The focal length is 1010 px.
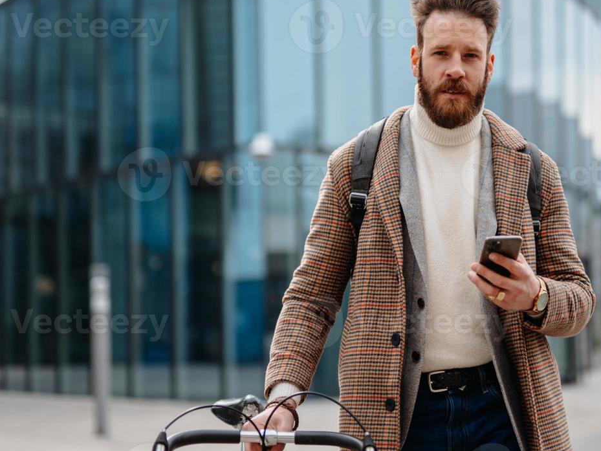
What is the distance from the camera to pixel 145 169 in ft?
55.8

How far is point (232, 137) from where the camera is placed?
15768 millimetres

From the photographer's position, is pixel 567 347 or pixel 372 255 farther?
pixel 567 347

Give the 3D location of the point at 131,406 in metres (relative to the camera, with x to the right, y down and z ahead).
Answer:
(-2.59, 2.78, 15.74)

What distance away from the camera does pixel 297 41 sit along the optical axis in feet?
52.0

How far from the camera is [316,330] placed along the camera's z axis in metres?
2.74

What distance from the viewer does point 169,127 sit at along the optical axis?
16680mm

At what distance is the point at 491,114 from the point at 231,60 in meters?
13.3

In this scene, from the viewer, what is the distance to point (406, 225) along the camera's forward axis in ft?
8.73

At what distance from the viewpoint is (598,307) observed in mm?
22377

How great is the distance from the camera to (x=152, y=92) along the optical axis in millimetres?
17041

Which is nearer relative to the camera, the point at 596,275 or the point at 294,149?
the point at 294,149

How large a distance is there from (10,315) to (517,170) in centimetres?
1895

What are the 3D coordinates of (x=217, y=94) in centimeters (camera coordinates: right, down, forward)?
(-131, -208, 1605)

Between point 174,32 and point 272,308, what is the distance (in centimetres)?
491

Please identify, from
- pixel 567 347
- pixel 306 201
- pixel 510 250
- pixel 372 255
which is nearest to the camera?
pixel 510 250

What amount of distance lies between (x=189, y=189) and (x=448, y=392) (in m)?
13.8

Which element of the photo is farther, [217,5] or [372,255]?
[217,5]

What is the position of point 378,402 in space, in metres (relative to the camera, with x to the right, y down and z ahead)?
(0.20, 0.45, 2.56)

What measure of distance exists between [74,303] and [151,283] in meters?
2.61

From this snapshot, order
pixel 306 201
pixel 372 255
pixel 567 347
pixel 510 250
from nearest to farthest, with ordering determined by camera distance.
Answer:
1. pixel 510 250
2. pixel 372 255
3. pixel 306 201
4. pixel 567 347

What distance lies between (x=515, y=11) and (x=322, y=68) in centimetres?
472

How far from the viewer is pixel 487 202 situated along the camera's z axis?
2.67 m
